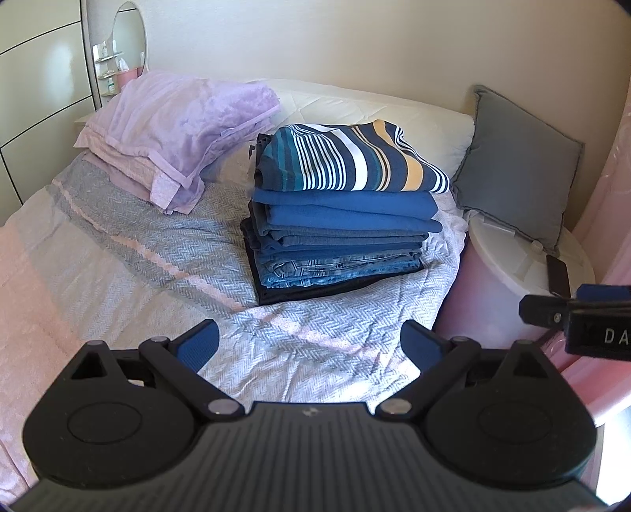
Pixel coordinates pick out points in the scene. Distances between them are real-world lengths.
Distance, the point at <182, 292> to the point at <542, 214>?
43.4 inches.
How much distance lies between the point at <251, 288> and the bed seen at <118, 276>, point to point?
13.3 inches.
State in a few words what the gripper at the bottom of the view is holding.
Nothing; its jaws are open.
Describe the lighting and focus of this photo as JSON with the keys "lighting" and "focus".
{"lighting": "bright, with stronger light from the right", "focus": "mostly sharp"}
Which is nearer to the camera, would you say: the bed seen at <118, 276> or the point at <542, 214>?
The bed seen at <118, 276>.
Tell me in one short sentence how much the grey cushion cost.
The photo can't show what the grey cushion cost.
